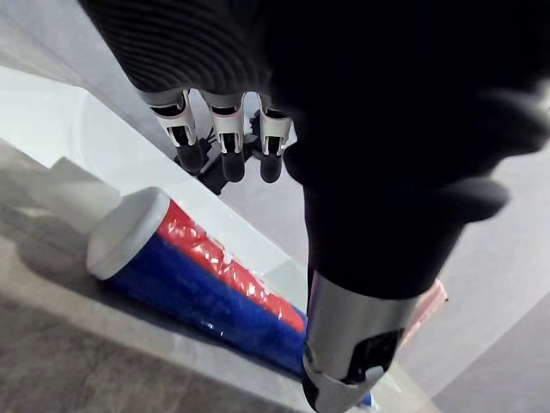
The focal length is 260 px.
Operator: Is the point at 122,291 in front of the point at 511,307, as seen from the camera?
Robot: Yes.
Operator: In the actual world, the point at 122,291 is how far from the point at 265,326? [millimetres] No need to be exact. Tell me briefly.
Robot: Approximately 67 mm.
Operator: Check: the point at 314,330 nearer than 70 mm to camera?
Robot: No.
